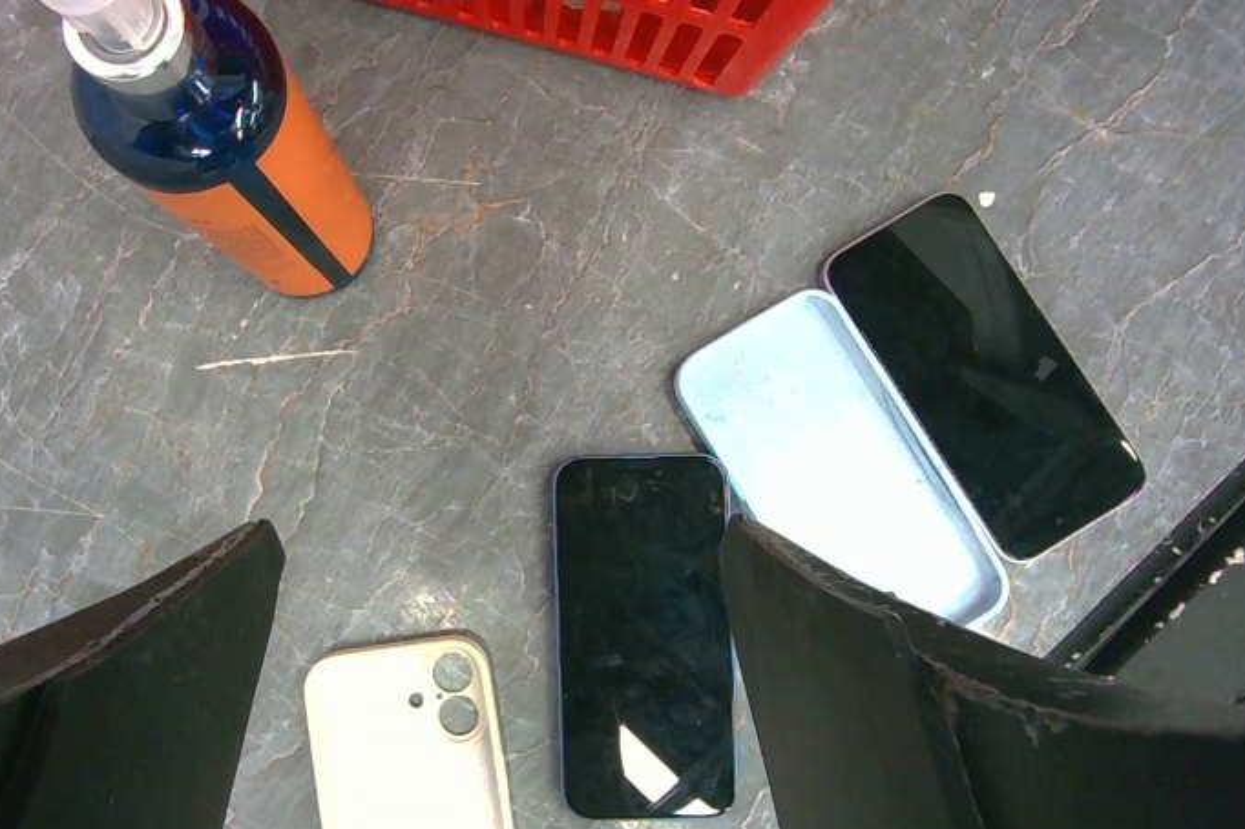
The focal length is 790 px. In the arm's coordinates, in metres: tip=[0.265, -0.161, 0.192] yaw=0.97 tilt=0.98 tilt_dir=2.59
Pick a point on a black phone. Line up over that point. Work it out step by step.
Black phone: at (641, 506)
Spot straight below the gripper: (531, 525)
Error right in the image ≈ 0.045 m
Error up in the image ≈ 0.008 m
Image right, in the arm's axes = (cos(yaw), sin(yaw)) = (cos(0.97), sin(0.97)) = (0.565, 0.825)
Image up, in the arm's axes = (-sin(yaw), cos(yaw)) = (-0.825, 0.565)
Move = error right * image right + error up * image up = 0.045 * (0.565, 0.825) + 0.008 * (-0.825, 0.565) = (0.019, 0.042) m
New position = tip + move = (0.265, -0.161) + (0.019, 0.042) = (0.284, -0.119) m
Length of the move = sqrt(0.019^2 + 0.042^2) = 0.046 m
Lined up before moving (within 0.02 m)? 0.046 >= 0.02, so no
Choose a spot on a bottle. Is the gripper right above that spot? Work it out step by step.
Bottle: at (199, 123)
Spot straight below the gripper: (531, 525)
Error right in the image ≈ -0.079 m
Error up in the image ≈ 0.102 m
Image right, in the arm's axes = (cos(yaw), sin(yaw)) = (cos(0.97), sin(0.97)) = (0.565, 0.825)
Image up, in the arm's axes = (-sin(yaw), cos(yaw)) = (-0.825, 0.565)
Move = error right * image right + error up * image up = -0.079 * (0.565, 0.825) + 0.102 * (-0.825, 0.565) = (-0.129, -0.008) m
New position = tip + move = (0.265, -0.161) + (-0.129, -0.008) = (0.136, -0.169) m
Length of the move = sqrt((-0.129)^2 + (-0.008)^2) = 0.129 m
Lined up (within 0.02 m)? 0.129 >= 0.02, so no
